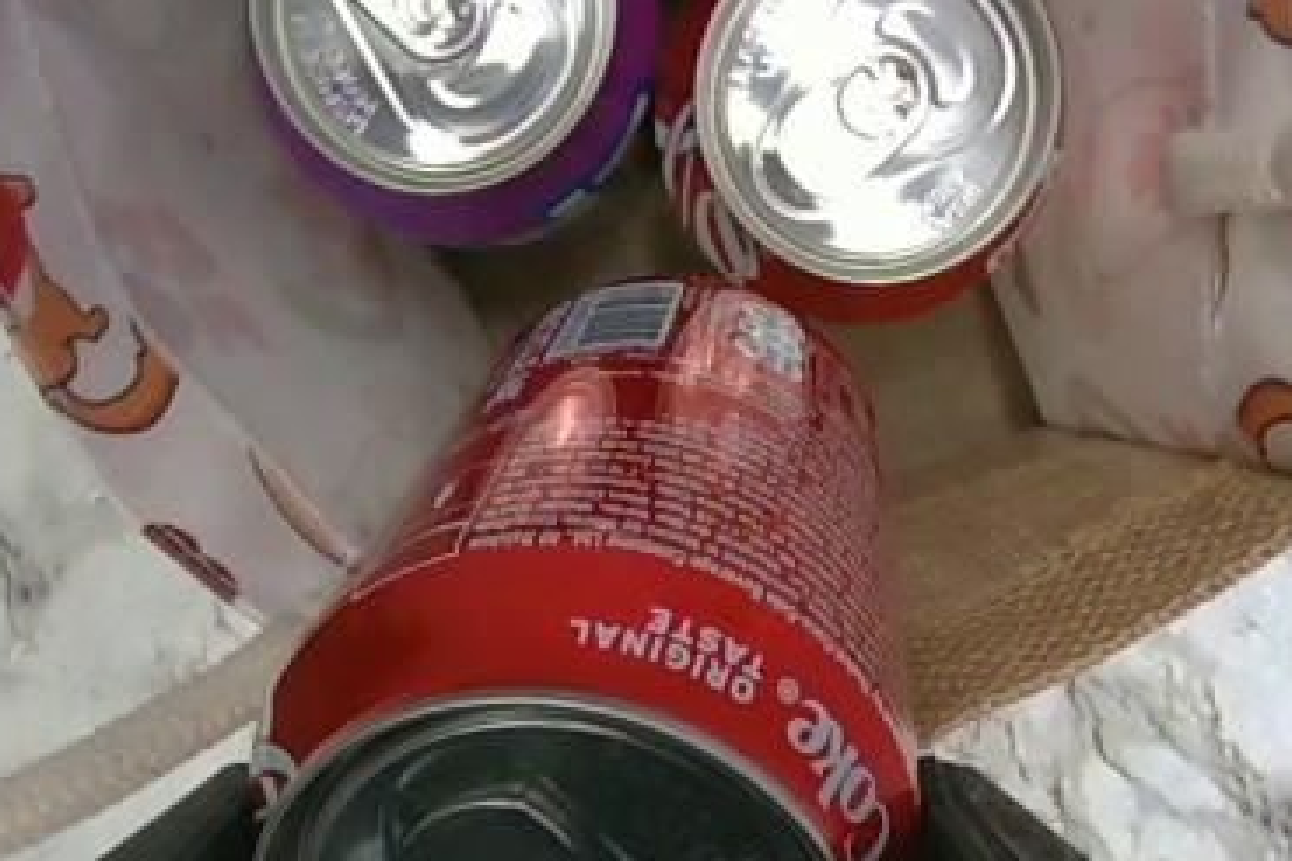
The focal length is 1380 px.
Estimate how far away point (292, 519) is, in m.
0.199
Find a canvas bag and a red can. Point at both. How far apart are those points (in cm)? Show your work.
Canvas bag: at (1188, 295), depth ≈ 20.4 cm
Red can: at (859, 68), depth ≈ 20.2 cm
Gap in the image plane ≈ 5.9 cm
Depth gap = 20.4 - 20.2 = 0.2 cm
Distance = √(gap in the image plane² + depth gap²) = √(5.9² + 0.2²) = 5.9 cm
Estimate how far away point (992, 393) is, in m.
0.324
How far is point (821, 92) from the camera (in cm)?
20.3
